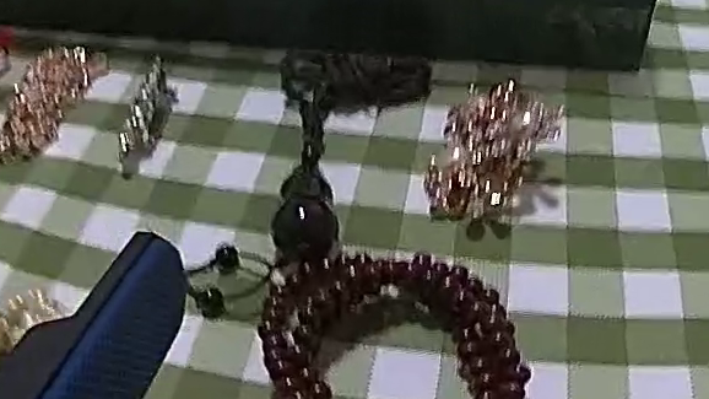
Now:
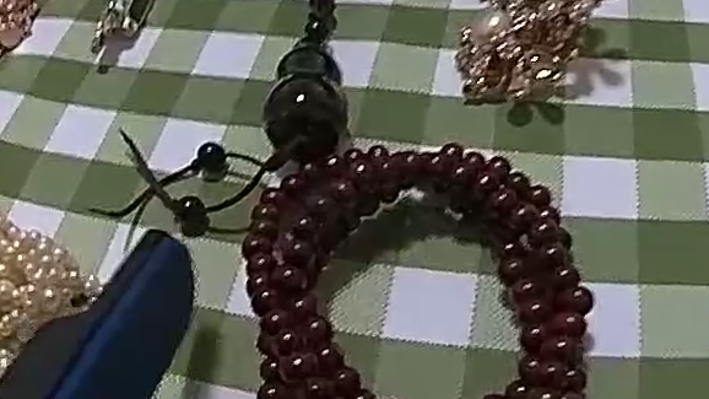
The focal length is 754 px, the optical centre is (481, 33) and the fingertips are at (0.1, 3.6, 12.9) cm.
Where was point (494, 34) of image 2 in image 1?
[456, 165]
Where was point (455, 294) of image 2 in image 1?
[424, 368]
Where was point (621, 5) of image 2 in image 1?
[560, 141]
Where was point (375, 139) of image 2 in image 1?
[360, 246]
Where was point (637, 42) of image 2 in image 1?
[572, 171]
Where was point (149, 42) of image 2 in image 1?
[165, 154]
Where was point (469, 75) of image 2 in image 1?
[434, 197]
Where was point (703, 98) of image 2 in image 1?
[624, 218]
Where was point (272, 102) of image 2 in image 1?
[279, 216]
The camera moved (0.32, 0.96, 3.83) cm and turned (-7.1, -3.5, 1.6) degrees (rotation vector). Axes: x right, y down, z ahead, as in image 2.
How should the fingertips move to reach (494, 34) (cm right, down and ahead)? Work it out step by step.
In image 1: (456, 165)
Lens distortion: small
Corrected for the turn = (456, 165) rotated by (7.1, 3.5, -1.6) degrees = (505, 70)
Parallax in y = 70 - 34 = 36 px
Pixels from centre = 70 - 33 = 37 px
Depth = (focal length · move down - pixels from centre · move ahead) / parallax = (754 · 0.96 - 37 · 3.83) / 36 = (723.84 - 141.71) / 36 = 582.13 / 36 = 16.2 cm
Right of the camera = (x - centre x) · depth / focal length = (494 - 481) · 16.2 / 754 = 0.3 cm
Down from the camera = (y - centre y) · depth / focal length = (34 - 33) · 16.2 / 754 = 0.0 cm
From the fingertips = (right, down, depth) - fingertips = (0.3, 0.0, 16.2) - (0.1, 3.6, 12.9) = (0.2, -3.6, 3.3) cm
Is that point where the fingertips would close? no
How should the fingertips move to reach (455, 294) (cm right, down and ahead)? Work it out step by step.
In image 1: (424, 368)
Lens distortion: too large to triangulate
Depth ≈ 12.2 cm
Right of the camera ≈ -0.4 cm
Down from the camera ≈ 4.4 cm
From the fingertips = (right, down, depth) - fingertips = (-0.4, 4.4, 12.2) - (0.1, 3.6, 12.9) = (-0.5, 0.8, -0.7) cm
Is that point where the fingertips would close? yes
